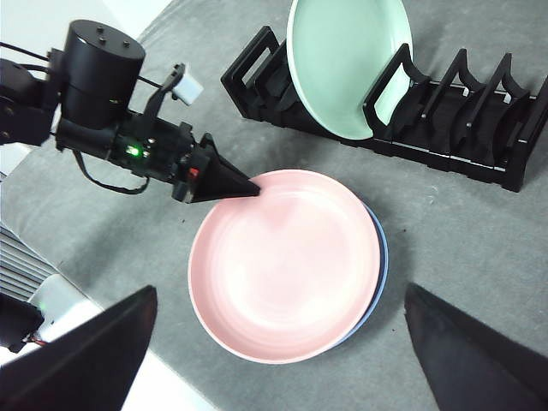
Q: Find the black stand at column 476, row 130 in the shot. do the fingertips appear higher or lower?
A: Lower
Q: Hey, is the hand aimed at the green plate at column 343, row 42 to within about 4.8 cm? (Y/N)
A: N
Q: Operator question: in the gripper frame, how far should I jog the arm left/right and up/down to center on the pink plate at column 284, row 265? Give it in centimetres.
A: 0.4 cm right, 15.1 cm down
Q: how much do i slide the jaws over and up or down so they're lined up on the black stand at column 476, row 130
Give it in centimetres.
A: 19.5 cm right, 0.0 cm up
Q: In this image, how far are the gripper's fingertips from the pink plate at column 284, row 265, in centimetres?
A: Approx. 31.7 cm
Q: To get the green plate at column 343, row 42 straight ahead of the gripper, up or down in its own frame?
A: Up
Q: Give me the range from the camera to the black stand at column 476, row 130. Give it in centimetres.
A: Approx. 38.8 cm
